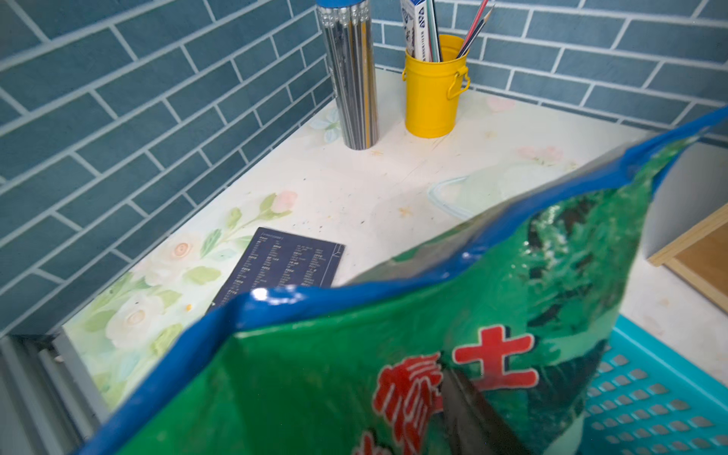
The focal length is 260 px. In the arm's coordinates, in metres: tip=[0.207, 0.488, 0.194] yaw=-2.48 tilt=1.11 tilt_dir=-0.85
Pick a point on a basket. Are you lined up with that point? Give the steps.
Basket: at (650, 398)
Where the gripper would land if it went straight down: (392, 417)
Gap right in the picture ≈ 0.196 m
Gap up in the picture ≈ 0.007 m
Picture right, in the arm's axes = (cos(yaw), sin(yaw)) = (cos(-2.48), sin(-2.48)) = (-0.789, -0.614)
Picture up, in the arm's axes = (-sin(yaw), cos(yaw)) = (0.614, -0.789)
Move = gap right * picture right + gap up * picture up = 0.196 * (-0.789, -0.614) + 0.007 * (0.614, -0.789) = (-0.150, -0.126) m
New position = tip + move = (0.207, 0.488) + (-0.150, -0.126) = (0.057, 0.362) m
Length of the move = sqrt((-0.150)^2 + (-0.126)^2) = 0.196 m
Lined up (within 0.02 m)? 0.196 >= 0.02, so no
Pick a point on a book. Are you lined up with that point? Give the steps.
Book: at (283, 264)
Where the gripper would land if it went straight down: (392, 417)
Gap right in the picture ≈ -0.135 m
Gap up in the picture ≈ 0.158 m
Picture right, in the arm's axes = (cos(yaw), sin(yaw)) = (cos(-2.48), sin(-2.48)) = (-0.789, -0.614)
Picture up, in the arm's axes = (-sin(yaw), cos(yaw)) = (0.614, -0.789)
Move = gap right * picture right + gap up * picture up = -0.135 * (-0.789, -0.614) + 0.158 * (0.614, -0.789) = (0.204, -0.042) m
New position = tip + move = (0.207, 0.488) + (0.204, -0.042) = (0.411, 0.446) m
Length of the move = sqrt(0.204^2 + (-0.042)^2) = 0.208 m
Lined up (within 0.02 m)? 0.208 >= 0.02, so no
